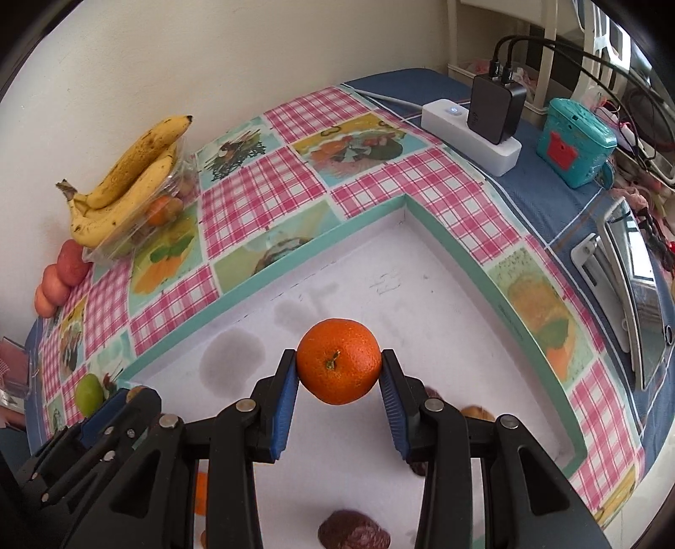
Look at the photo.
Width-wise, the orange comes in at 3.6 centimeters.
Between the charger and the orange, the nearer to the camera turns out to be the orange.
